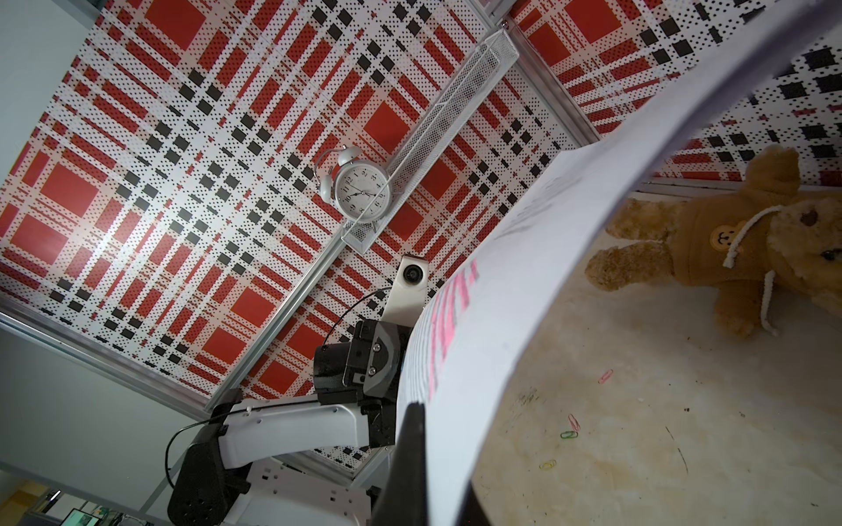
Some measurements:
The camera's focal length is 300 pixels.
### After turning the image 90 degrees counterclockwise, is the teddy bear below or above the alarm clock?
above

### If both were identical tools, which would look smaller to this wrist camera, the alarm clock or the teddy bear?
the alarm clock

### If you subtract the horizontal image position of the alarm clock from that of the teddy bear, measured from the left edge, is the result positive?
yes

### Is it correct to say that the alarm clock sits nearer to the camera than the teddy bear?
no

